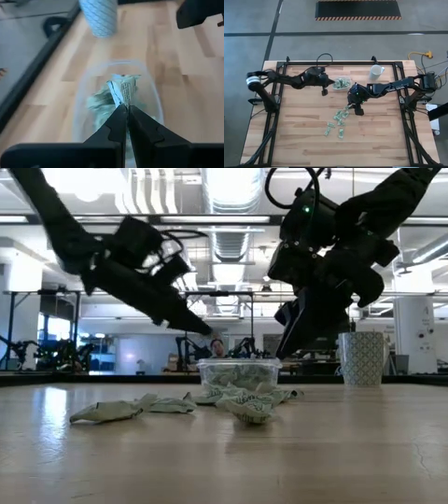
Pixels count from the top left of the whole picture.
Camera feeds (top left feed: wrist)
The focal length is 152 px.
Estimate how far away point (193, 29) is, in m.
0.329
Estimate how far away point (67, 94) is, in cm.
26.1
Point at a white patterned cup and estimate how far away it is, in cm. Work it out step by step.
Position in the image: (99, 16)
Endpoints: (85, 18), (116, 18)
Apparent size = 116 - 85 = 31 px
Actual size ≈ 7.0 cm
Depth = focal length * actual size / apparent size = 152 * 7.0 / 31 = 34.3 cm
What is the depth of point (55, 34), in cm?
38.3
